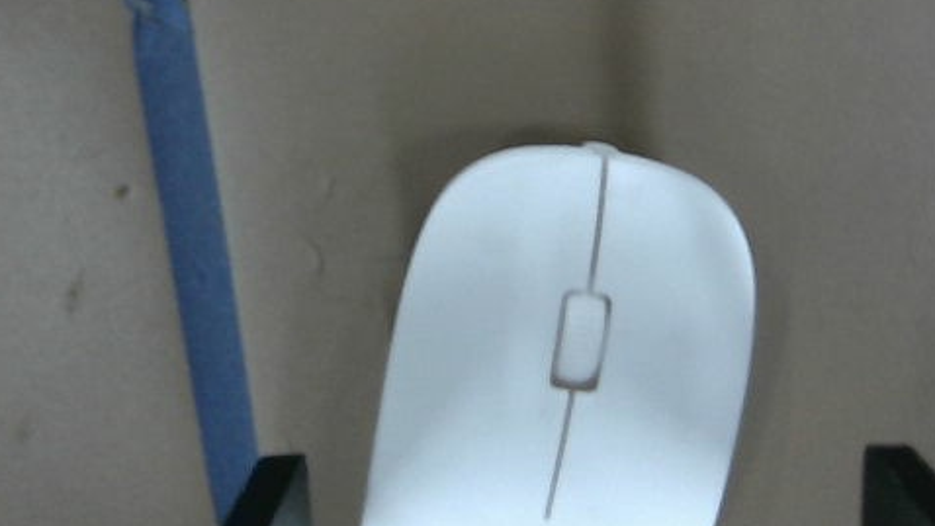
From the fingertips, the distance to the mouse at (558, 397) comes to 0.9 inches.
